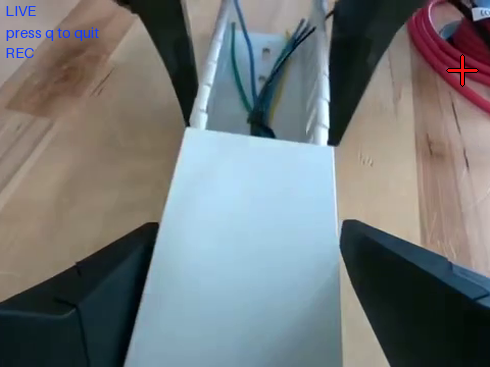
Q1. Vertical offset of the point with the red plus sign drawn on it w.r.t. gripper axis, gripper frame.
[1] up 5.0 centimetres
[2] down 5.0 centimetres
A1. 1

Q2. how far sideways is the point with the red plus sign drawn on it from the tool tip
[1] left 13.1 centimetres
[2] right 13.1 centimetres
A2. 2

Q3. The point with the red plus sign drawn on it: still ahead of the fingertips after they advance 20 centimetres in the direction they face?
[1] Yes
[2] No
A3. 2

